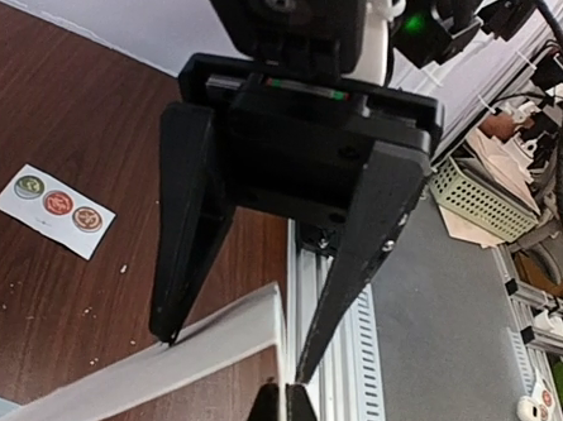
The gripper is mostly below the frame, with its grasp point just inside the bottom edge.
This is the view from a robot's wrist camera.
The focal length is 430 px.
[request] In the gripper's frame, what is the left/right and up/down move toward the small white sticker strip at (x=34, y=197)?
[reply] left 25.0 cm; down 8.6 cm
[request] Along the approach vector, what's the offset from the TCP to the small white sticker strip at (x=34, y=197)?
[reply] ~27.8 cm
